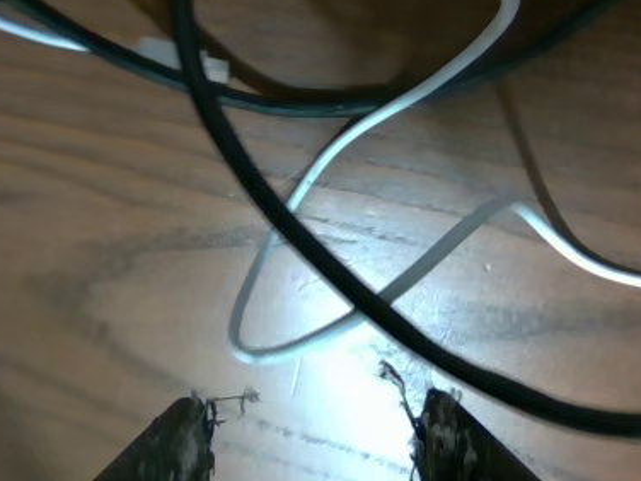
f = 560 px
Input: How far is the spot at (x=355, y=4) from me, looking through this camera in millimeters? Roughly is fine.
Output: 140 mm
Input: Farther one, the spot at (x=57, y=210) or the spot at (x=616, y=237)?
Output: The spot at (x=57, y=210)
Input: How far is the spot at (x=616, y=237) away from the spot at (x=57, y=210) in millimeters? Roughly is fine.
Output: 164 mm
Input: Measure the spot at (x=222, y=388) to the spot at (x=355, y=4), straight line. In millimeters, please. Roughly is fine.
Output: 125 mm
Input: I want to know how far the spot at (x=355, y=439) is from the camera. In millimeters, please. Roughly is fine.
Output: 183 mm
